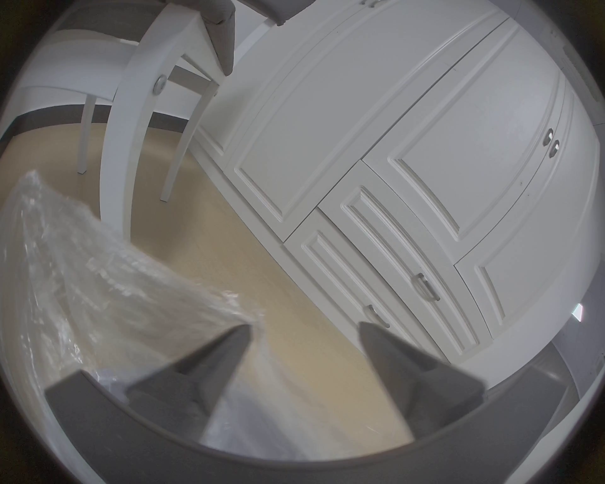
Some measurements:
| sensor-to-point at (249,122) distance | 51.4 cm. |
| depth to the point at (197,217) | 48.7 cm. |
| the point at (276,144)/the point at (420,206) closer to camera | The point at (420,206). |
